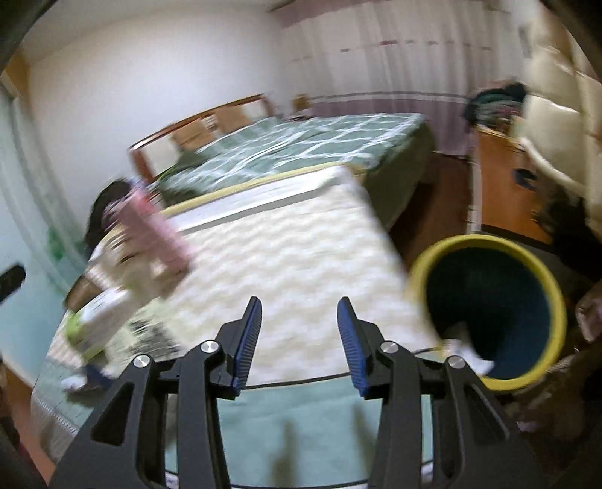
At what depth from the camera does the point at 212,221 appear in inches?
15.44

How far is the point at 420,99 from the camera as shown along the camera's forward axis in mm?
2048

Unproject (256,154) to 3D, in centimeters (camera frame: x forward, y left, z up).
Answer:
(146.2, 28.7, 62.9)

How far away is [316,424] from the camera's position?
0.406 feet

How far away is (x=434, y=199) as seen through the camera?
163.1 centimetres

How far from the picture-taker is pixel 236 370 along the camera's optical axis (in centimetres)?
7.0

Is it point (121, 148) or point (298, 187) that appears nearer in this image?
point (298, 187)

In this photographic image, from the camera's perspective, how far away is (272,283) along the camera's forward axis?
24.4 cm

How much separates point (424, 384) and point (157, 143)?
103.55 inches

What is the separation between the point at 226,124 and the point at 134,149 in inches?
42.39

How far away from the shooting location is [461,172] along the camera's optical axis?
1892 millimetres

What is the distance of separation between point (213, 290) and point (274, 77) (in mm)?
3580

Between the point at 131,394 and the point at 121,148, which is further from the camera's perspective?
the point at 121,148

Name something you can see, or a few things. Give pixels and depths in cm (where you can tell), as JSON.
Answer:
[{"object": "pale wrappers", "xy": [97, 312]}, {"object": "pink carton", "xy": [151, 233], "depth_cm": 25.0}, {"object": "yellow-rimmed bin", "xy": [541, 271]}]

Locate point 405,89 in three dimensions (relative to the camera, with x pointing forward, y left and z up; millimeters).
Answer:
(2093, -1290, 1905)

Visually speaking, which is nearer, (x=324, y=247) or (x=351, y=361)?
(x=351, y=361)

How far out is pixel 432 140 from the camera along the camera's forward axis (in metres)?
1.743

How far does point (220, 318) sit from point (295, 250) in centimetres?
11.9
